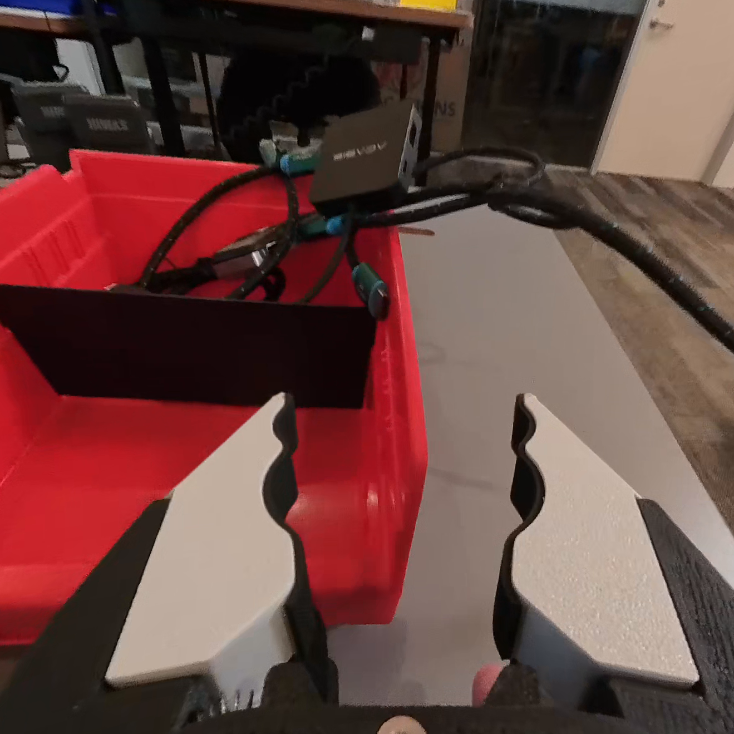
the point at (x=624, y=284) depth (from camera)	2.15 metres
the point at (x=497, y=58) depth estimate	3.46 metres
the point at (x=139, y=476) depth (from camera)	0.25 metres
camera range to the point at (x=557, y=48)	3.39 metres
front-most of the point at (x=373, y=346), the point at (x=256, y=571)	The point at (x=256, y=571)
